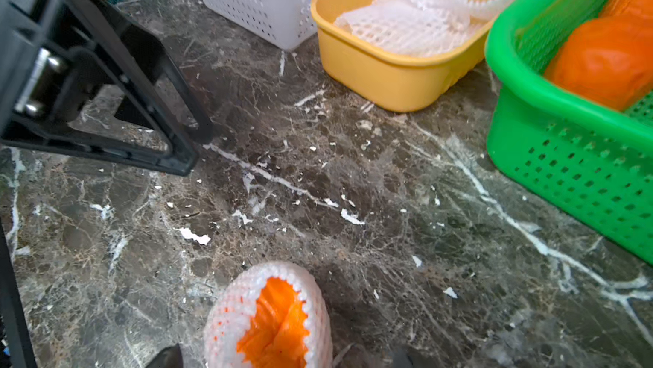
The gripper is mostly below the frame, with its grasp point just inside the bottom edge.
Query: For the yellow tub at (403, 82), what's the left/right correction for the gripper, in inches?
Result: 4.1in right
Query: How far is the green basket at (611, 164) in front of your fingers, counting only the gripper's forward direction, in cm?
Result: 9.4cm
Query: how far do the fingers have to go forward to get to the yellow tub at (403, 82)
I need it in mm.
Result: 208mm
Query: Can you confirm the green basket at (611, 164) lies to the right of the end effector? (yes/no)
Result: yes
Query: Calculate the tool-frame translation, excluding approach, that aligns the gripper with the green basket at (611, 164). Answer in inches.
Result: 7.3in right; 1.2in up
